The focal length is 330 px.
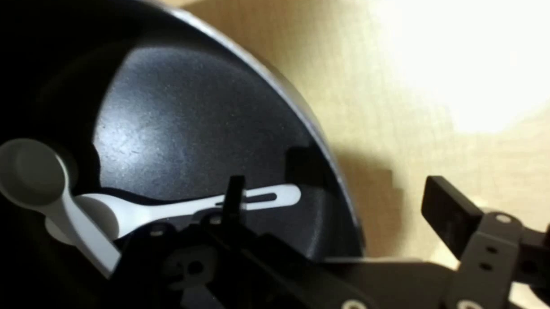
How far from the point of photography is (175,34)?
173 millimetres

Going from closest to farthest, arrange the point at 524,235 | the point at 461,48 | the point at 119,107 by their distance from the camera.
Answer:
the point at 524,235
the point at 461,48
the point at 119,107

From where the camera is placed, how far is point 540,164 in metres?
0.18

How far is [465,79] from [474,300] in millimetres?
135

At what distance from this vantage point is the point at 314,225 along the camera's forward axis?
7.66 inches

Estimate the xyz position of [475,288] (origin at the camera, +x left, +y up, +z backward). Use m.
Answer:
(-0.046, -0.031, -0.076)

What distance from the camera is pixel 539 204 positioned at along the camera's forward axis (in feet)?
0.60

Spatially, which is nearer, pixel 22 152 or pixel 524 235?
pixel 524 235

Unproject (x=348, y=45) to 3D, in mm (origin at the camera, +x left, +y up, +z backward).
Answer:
(-39, 58, -174)

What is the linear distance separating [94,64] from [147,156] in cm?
5.9

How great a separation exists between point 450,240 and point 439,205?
16 millimetres

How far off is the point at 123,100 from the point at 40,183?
0.07m

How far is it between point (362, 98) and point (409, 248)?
0.09 m

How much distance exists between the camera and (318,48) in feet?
0.58

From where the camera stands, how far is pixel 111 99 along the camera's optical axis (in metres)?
0.19

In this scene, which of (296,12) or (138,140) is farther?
(138,140)

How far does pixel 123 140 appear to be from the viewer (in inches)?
7.73

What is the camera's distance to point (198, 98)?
186mm

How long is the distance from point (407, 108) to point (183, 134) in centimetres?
12.7

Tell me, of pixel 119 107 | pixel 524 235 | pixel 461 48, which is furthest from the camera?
pixel 119 107

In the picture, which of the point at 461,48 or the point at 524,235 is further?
the point at 461,48

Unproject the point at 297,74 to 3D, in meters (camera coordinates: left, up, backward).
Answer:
(-0.012, 0.044, -0.180)

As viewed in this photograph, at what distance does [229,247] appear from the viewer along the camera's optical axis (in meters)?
0.10
